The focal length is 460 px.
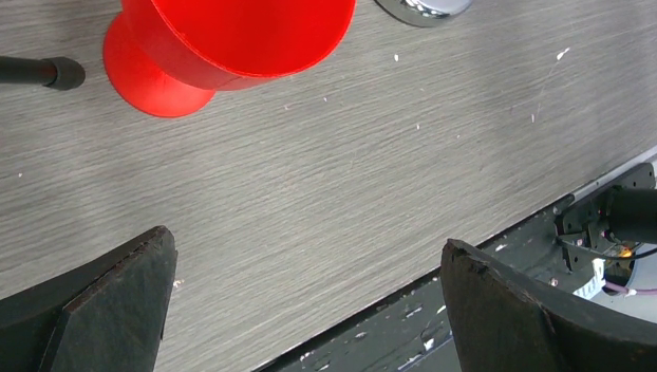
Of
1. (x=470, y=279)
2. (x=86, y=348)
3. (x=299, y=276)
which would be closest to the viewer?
(x=86, y=348)

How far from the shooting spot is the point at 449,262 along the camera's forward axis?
0.459ft

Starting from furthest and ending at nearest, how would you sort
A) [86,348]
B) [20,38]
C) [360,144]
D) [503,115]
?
[503,115], [360,144], [20,38], [86,348]

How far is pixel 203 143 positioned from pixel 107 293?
0.727ft

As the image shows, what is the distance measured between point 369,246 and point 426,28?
0.200m

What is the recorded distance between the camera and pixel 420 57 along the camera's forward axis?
0.404m

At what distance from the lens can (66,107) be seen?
267 mm

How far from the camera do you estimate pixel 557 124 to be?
505 millimetres

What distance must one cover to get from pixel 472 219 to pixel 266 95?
235mm

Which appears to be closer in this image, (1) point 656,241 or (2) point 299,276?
(2) point 299,276

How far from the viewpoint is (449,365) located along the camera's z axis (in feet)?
1.394

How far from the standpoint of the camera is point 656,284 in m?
0.619

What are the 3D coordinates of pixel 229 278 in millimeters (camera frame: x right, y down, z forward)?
(-70, 65, 320)

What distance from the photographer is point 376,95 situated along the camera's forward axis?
14.98 inches

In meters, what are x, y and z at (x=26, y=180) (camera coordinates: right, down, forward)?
(-0.174, -0.003, 0.257)

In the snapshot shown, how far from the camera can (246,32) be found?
219 millimetres

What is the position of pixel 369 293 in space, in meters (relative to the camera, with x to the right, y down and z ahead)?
(0.034, 0.089, 0.381)

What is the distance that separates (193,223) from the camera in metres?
0.306

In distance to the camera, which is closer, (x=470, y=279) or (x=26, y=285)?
(x=470, y=279)

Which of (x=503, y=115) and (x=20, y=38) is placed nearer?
(x=20, y=38)

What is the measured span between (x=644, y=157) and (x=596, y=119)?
0.120 meters

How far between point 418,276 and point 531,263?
15.6cm

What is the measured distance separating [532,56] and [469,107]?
0.366 ft
